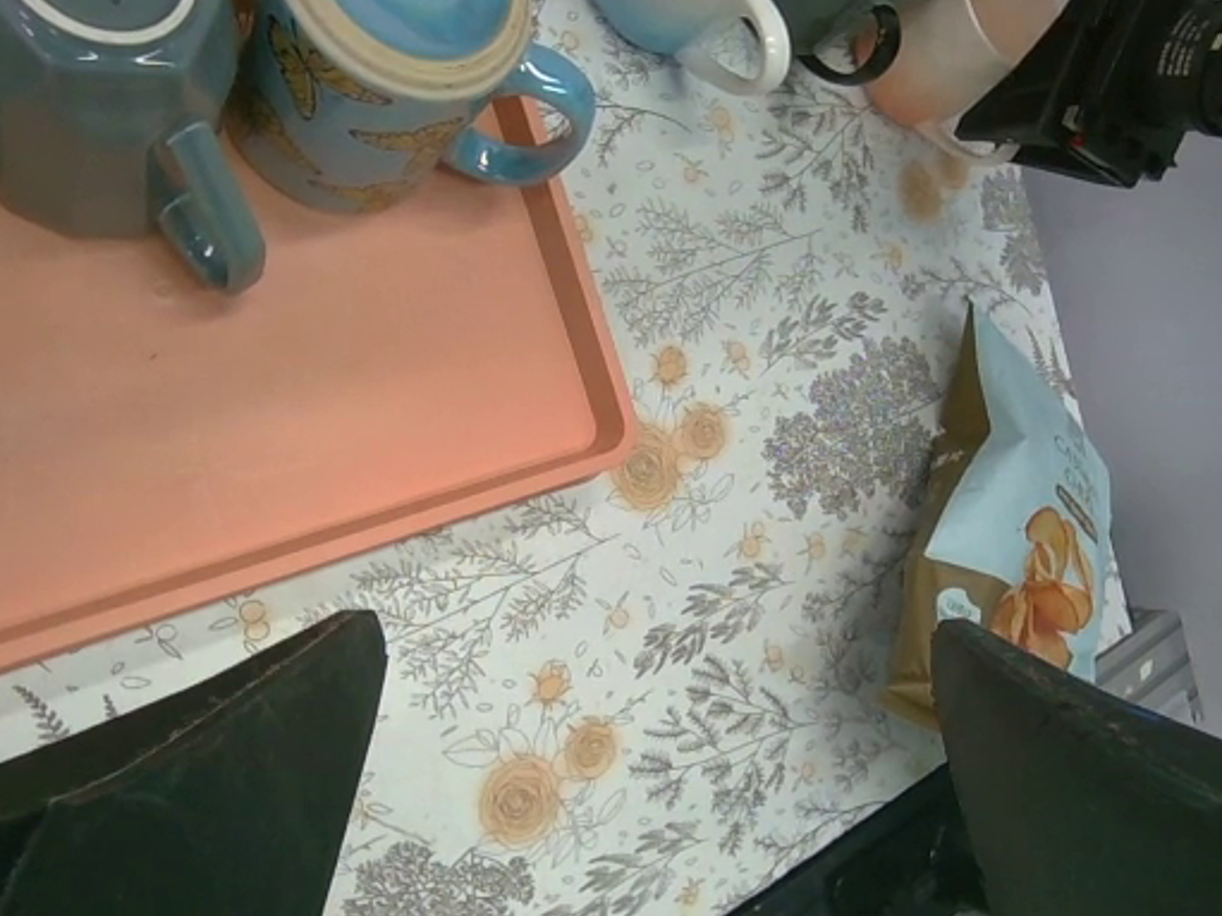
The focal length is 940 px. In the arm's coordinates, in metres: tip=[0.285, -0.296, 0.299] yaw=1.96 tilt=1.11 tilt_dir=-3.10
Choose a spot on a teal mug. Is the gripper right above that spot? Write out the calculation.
Teal mug: pixel (84, 60)
Going straight down, the gripper lands at: (274, 636)
Gap right in the picture ≈ -0.080 m
Gap up in the picture ≈ 0.150 m
Picture right, in the arm's axes = (cos(yaw), sin(yaw)) = (cos(1.96), sin(1.96)) = (-0.379, 0.925)
Picture up, in the arm's axes = (-sin(yaw), cos(yaw)) = (-0.925, -0.379)
Move = gap right × picture right + gap up × picture up = -0.080 × (-0.379, 0.925) + 0.150 × (-0.925, -0.379) = (-0.108, -0.131) m
Goal = tip + move = (0.285, -0.296) + (-0.108, -0.131) = (0.177, -0.427) m
Distance to move = √((-0.108)² + (-0.131)²) = 0.170 m
Lined up (within 0.02 m)? 0.170 ≥ 0.02, so no
